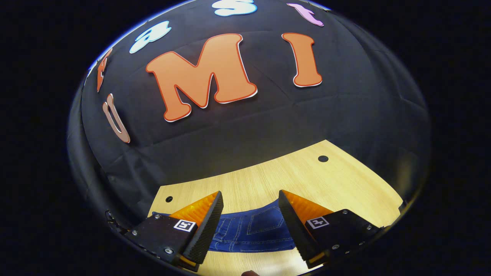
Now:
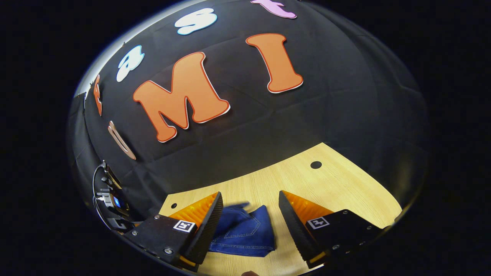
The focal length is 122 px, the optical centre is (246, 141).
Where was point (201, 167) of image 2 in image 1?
[208, 154]
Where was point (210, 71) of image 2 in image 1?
[243, 53]
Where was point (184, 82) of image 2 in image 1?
[214, 59]
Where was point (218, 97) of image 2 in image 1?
[247, 79]
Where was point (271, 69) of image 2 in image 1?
[298, 65]
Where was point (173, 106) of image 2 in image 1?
[194, 81]
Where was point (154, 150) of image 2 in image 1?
[156, 132]
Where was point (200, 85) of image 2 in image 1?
[231, 64]
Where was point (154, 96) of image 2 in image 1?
[173, 68]
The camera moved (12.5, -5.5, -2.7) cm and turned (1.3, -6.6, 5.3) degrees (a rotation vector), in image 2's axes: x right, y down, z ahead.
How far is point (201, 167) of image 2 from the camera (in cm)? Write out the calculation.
Same point in image 1: (208, 154)
Lens distortion: too large to triangulate
Depth by eye ~ 58.1 cm
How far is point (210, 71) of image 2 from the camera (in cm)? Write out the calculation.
Same point in image 1: (243, 53)
Lens distortion: too large to triangulate
Depth by eye ~ 35.1 cm
